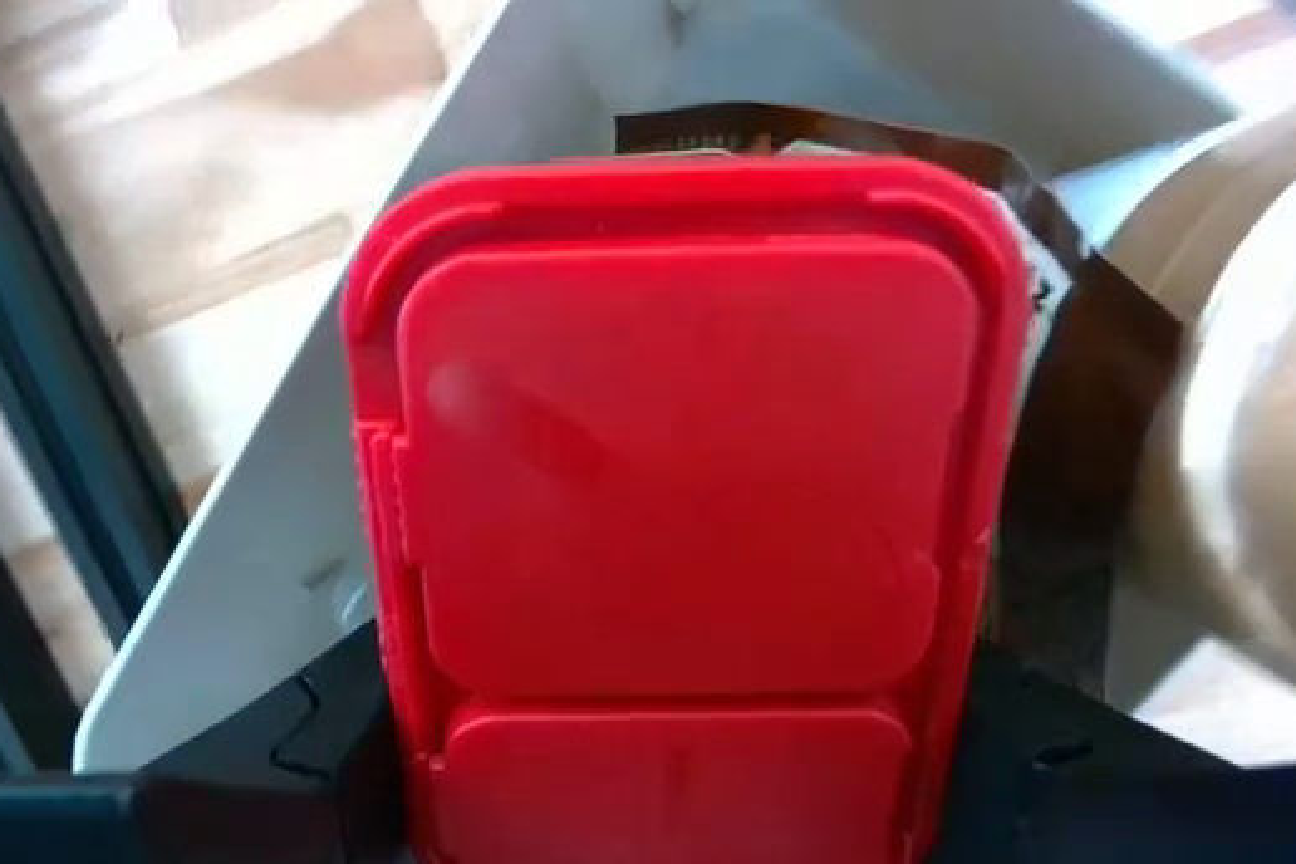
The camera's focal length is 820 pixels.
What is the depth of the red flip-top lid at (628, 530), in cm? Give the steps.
Physical size ≈ 4.8 cm
Edge pixels: (372, 533), (990, 527)
Size in pixels = √((990 - 372)² + (533 - 527)²) = 618 px
Distance from the camera = focal length · physical size / size in pixels = 820 · 4.8 / 618 = 6.4 cm
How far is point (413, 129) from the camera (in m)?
0.180
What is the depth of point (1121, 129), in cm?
16.3
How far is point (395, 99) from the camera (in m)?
0.179
